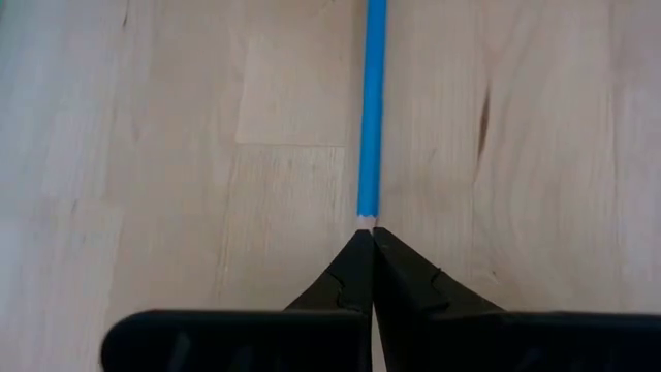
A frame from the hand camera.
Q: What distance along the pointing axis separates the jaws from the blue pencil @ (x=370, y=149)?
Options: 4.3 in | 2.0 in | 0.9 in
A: 0.9 in
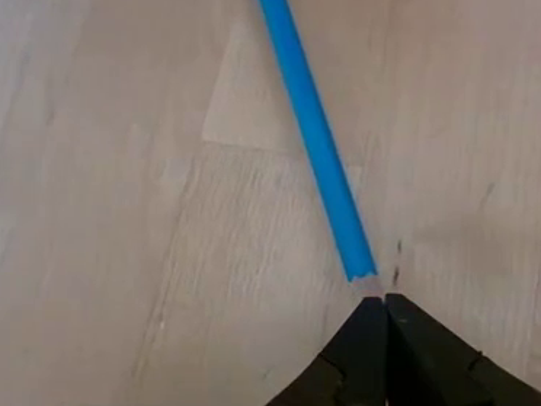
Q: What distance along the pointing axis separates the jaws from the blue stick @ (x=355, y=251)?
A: 0.2 in
